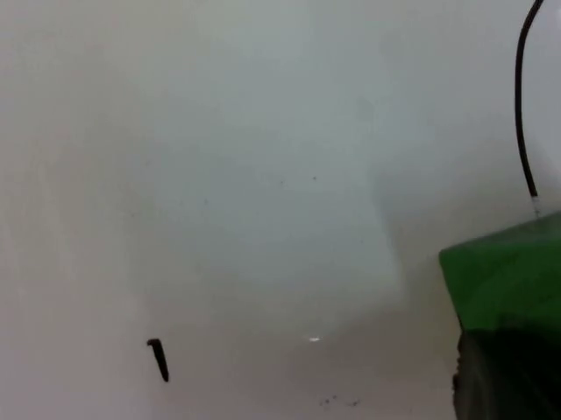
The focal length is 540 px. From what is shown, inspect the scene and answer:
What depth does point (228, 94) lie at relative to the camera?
14.8 cm

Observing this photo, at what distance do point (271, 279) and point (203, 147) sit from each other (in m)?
0.04

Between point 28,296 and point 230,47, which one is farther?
point 230,47

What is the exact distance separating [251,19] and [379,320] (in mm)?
92

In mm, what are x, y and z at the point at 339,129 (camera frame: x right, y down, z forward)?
(16, -26, 154)

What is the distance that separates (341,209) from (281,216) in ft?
0.06

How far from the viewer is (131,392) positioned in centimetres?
13.1

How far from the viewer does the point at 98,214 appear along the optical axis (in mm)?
135

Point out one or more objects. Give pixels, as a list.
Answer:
- cube (508, 272)

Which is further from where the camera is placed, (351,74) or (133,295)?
(351,74)

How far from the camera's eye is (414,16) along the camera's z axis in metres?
0.17

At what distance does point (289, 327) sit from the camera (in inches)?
5.58

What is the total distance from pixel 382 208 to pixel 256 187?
0.04 metres

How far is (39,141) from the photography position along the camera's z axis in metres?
0.13

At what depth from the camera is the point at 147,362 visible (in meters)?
0.13

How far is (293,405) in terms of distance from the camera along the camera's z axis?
139 mm

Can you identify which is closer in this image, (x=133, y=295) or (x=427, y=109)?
(x=133, y=295)

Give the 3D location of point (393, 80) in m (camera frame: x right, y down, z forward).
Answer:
(0.032, -0.041, 0.160)
